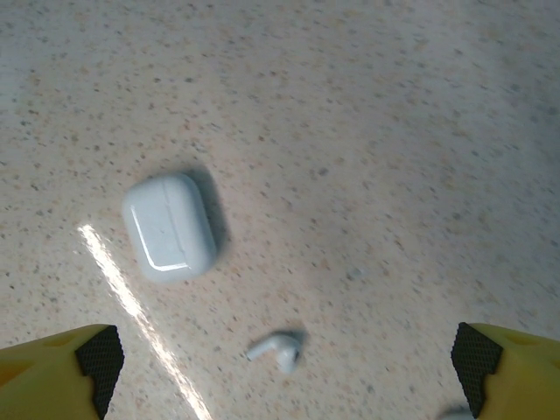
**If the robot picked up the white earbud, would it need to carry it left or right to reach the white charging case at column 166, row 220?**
left

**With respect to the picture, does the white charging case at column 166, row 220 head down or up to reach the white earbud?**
down

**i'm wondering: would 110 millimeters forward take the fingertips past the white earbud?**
yes

